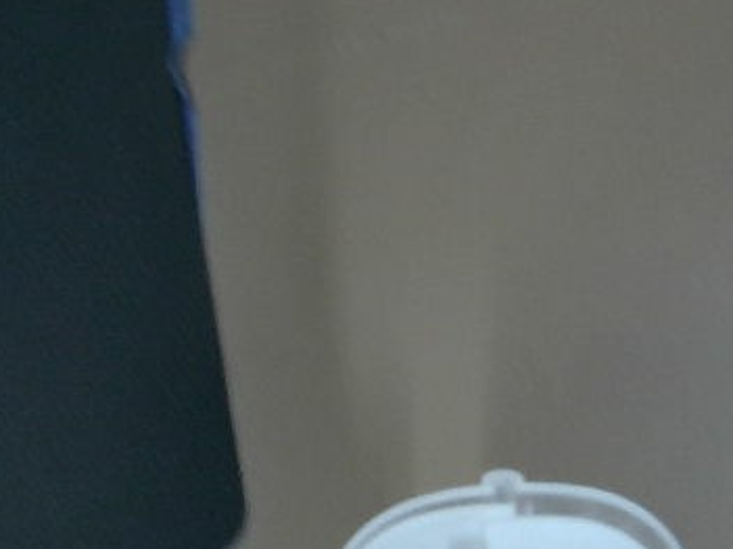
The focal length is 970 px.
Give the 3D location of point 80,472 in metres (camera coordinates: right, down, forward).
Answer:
(-0.057, 0.039, 0.194)

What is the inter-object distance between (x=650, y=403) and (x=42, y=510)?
12.4 cm

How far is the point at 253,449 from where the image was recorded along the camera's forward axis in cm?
19.4

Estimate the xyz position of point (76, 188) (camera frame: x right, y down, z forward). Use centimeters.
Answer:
(-5.4, -1.6, 18.7)

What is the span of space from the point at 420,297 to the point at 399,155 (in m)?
0.027

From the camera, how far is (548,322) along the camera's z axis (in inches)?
7.51

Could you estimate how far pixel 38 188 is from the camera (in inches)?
7.36

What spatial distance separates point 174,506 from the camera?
0.195 meters

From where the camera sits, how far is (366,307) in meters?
0.190

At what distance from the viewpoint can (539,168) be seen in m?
0.187

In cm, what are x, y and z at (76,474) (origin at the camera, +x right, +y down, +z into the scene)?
(-5.7, 4.0, 19.4)

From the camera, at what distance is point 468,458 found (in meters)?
0.194

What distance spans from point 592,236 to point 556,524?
0.077 m

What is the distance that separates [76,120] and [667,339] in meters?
0.121

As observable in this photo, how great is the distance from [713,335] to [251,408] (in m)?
0.093

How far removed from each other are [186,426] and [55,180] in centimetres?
5.3

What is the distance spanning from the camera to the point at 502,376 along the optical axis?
0.192m

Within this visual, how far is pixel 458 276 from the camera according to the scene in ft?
0.622
